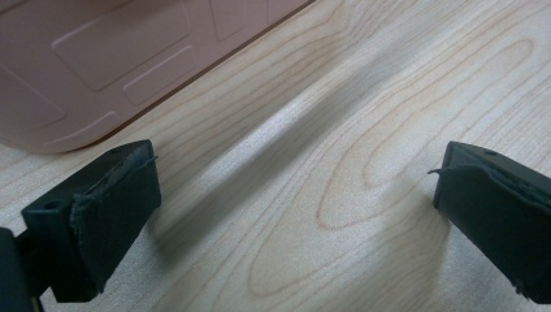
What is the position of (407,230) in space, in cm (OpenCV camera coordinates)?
(4.3, 2.4, 9.1)

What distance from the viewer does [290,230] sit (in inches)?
3.58

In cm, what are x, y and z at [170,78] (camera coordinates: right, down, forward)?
(-3.8, -2.8, 10.2)

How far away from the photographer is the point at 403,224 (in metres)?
0.09

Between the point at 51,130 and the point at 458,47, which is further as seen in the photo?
the point at 458,47

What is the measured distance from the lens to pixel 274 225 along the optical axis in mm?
92

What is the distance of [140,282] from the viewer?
0.279 ft

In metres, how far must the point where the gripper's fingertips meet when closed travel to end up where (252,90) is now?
0.03

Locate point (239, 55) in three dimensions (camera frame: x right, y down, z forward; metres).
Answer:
(-0.015, -0.043, 0.119)

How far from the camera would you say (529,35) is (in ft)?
0.41

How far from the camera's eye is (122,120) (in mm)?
100

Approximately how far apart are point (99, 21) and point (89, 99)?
0.99 inches

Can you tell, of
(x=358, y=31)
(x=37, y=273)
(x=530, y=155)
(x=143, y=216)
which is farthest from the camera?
(x=358, y=31)

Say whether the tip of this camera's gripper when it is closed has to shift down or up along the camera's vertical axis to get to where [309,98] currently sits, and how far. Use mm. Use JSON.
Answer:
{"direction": "up", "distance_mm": 25}

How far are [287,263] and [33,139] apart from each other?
86 millimetres

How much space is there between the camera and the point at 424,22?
127mm

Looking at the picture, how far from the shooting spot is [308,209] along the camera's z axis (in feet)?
0.31

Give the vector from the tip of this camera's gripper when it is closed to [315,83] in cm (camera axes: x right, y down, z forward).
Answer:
(0.6, -3.1, 0.2)

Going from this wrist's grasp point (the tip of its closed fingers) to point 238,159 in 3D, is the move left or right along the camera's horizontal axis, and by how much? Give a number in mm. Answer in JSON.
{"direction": "left", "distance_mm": 23}

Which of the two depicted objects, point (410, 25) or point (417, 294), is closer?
point (417, 294)

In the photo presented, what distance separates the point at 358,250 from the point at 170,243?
0.195 ft

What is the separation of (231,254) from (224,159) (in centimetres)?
3.2

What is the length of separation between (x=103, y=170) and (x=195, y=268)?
0.04m

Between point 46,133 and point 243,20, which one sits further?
point 243,20

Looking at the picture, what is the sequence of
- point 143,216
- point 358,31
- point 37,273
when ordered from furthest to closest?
point 358,31 → point 143,216 → point 37,273

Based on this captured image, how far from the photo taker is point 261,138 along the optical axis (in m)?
0.10

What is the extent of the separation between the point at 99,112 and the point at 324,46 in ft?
0.29
